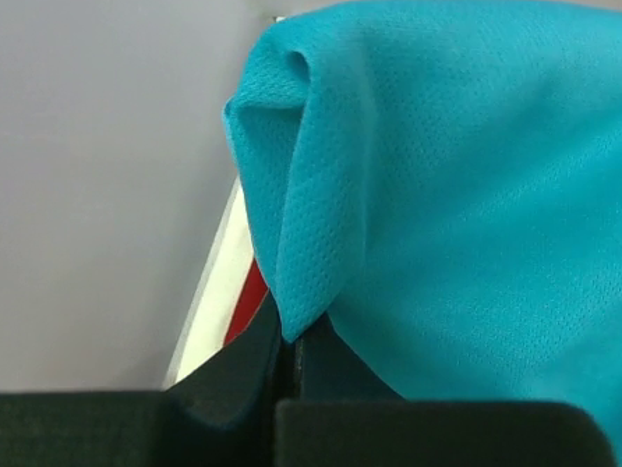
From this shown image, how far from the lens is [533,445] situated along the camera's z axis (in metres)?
0.032

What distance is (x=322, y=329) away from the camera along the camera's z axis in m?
0.109

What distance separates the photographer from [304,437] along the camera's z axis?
32 millimetres

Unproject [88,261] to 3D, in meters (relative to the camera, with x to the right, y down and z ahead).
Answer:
(-0.143, 0.018, 0.351)

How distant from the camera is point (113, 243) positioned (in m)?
0.364

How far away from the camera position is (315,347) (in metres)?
0.099

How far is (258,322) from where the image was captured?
11.5cm

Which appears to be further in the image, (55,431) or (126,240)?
(126,240)

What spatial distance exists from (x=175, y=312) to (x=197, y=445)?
1.259 feet

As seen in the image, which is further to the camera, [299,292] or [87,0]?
[87,0]

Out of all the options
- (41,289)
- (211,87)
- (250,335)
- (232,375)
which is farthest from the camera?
(211,87)

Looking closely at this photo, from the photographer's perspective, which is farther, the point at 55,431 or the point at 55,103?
the point at 55,103

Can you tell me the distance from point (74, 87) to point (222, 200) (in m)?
0.150

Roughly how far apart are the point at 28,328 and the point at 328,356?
291 millimetres

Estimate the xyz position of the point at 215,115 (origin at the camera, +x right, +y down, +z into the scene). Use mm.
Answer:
(-72, -89, 410)

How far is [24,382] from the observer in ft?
1.102

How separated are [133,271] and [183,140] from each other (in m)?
0.099

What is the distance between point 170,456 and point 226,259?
292mm

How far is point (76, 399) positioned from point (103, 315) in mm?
367

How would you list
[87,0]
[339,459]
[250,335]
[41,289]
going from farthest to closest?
[41,289]
[87,0]
[250,335]
[339,459]

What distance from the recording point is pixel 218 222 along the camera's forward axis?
432mm

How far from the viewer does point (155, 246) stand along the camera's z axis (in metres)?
0.397

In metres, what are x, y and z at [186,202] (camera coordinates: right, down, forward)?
(-0.094, -0.023, 0.411)
